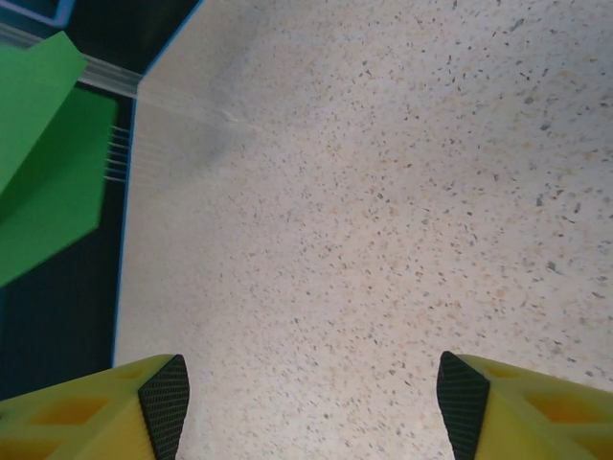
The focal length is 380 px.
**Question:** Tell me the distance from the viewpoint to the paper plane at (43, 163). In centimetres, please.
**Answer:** 24.2

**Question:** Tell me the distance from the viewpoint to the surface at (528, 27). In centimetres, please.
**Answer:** 19.2

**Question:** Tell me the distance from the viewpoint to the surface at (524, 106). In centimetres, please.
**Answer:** 19.0

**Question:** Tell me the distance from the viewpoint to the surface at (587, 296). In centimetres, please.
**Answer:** 16.1

